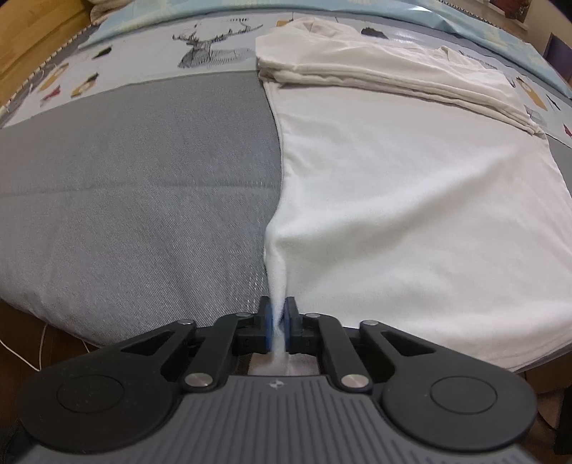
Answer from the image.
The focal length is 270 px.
Does the gap between the lens and the spot at pixel (125,186) exceed 40 cm?
Answer:
no
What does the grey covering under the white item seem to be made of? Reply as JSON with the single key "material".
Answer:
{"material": "fabric"}
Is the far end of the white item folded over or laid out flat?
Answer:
The far end of the white item is folded over on itself.
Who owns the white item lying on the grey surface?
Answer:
The photo can't show who owns it.
